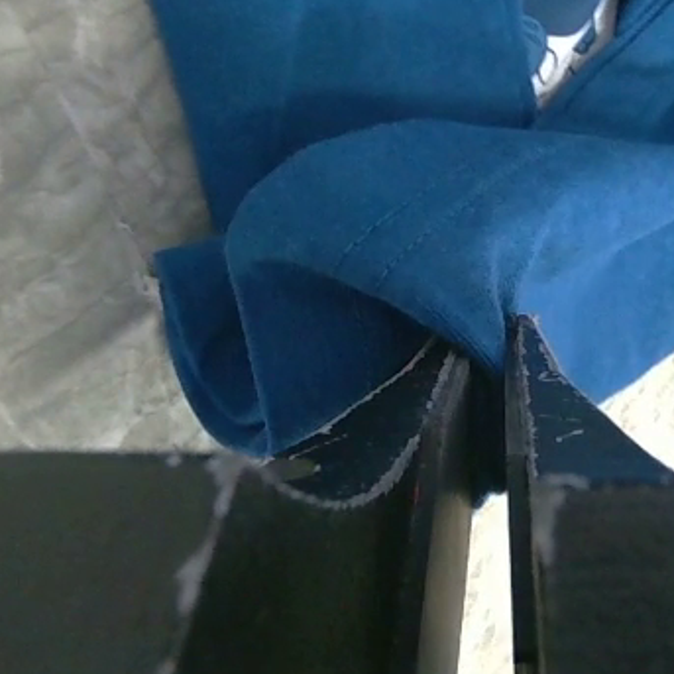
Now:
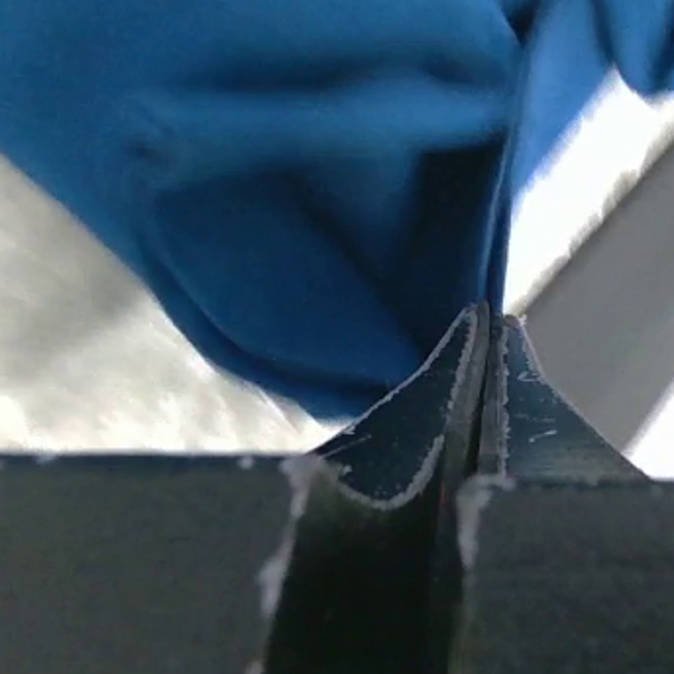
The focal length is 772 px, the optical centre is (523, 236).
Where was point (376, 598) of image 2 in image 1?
on the gripper
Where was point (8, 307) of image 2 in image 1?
out of view
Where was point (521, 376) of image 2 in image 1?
on the gripper
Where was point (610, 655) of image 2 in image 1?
on the gripper
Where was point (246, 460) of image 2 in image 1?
on the gripper
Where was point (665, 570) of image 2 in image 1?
on the gripper
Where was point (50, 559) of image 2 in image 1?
on the gripper
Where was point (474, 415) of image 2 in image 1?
on the gripper
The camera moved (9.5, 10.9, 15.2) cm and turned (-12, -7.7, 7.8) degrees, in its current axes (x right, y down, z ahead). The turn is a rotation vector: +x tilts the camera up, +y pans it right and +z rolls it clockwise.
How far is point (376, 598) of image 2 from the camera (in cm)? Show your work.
In image 1: it moves with the camera, so can't triangulate
Depth by eye ~ 5.1 cm
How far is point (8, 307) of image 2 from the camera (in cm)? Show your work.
In image 1: out of view, so can't triangulate
Depth by eye ~ 14.1 cm
